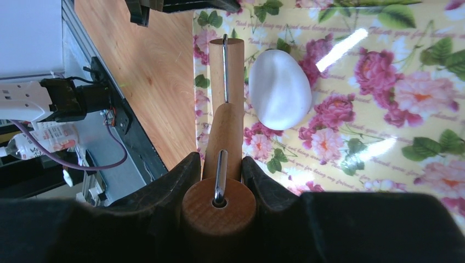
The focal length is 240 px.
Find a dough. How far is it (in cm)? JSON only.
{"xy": [279, 90], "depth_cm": 22.2}
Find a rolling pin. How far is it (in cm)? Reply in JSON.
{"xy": [226, 72], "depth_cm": 18.8}
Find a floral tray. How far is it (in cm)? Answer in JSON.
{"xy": [417, 82], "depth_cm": 16.5}
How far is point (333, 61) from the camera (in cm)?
19.9
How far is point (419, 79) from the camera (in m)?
0.16
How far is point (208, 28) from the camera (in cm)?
28.6
